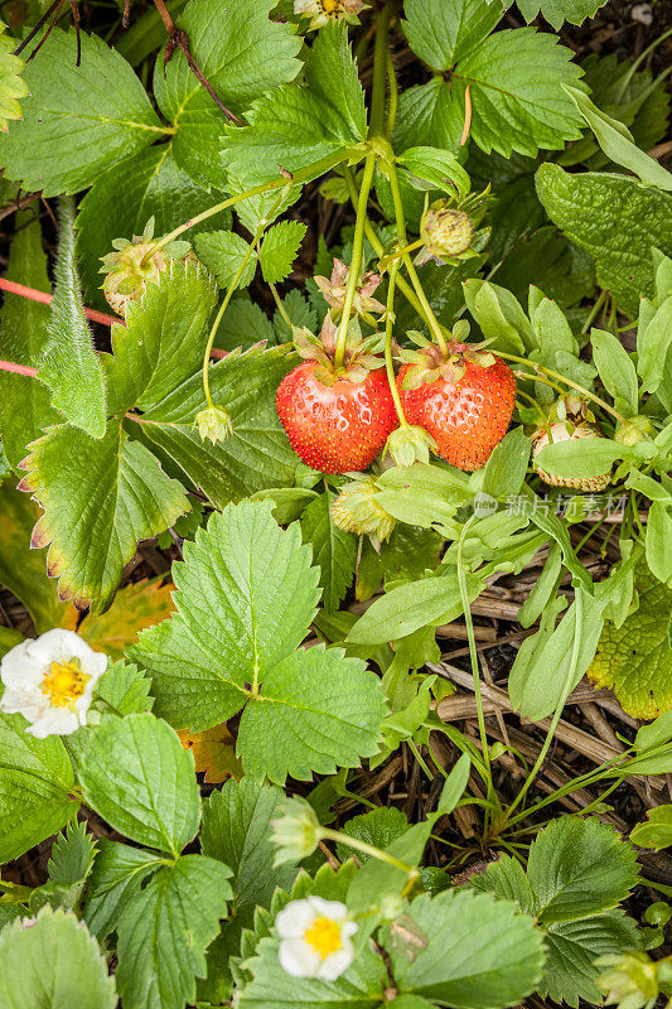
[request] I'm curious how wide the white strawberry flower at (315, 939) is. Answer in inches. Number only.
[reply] 0.7
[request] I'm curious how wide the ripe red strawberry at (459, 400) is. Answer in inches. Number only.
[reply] 1.2
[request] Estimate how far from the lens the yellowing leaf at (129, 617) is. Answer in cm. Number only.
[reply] 39.1
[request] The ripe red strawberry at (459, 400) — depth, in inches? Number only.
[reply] 12.9
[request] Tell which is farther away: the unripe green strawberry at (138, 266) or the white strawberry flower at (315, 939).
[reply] unripe green strawberry
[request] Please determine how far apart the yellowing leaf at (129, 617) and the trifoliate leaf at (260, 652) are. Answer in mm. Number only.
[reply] 66
